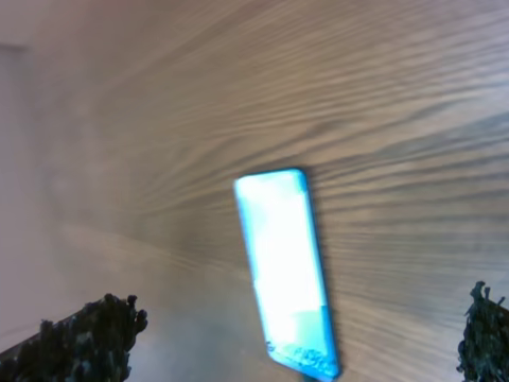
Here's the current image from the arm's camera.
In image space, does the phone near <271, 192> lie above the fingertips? yes
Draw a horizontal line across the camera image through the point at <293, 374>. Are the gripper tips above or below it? above
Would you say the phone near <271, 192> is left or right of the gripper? left
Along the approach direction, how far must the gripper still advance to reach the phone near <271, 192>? approx. 0.159 m
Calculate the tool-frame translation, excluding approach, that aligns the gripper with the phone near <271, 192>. left: 0.024 m, then down: 0.037 m
